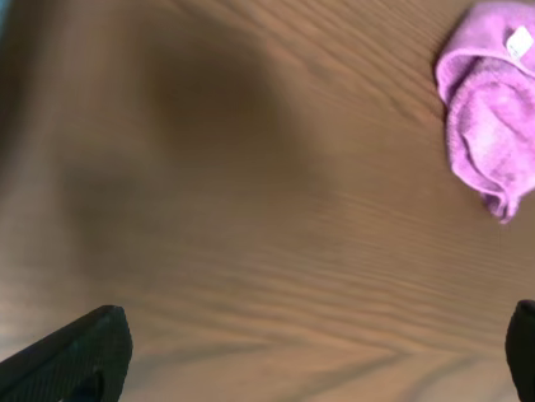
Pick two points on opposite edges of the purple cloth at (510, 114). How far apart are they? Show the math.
True size ≈ 18.7 cm
Endpoints: (476, 6), (534, 187)
Size in pixels = √((534 - 476)² + (187 - 6)²) = 190 px
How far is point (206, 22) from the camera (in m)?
0.253
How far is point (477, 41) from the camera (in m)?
0.353
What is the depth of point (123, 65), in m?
0.223
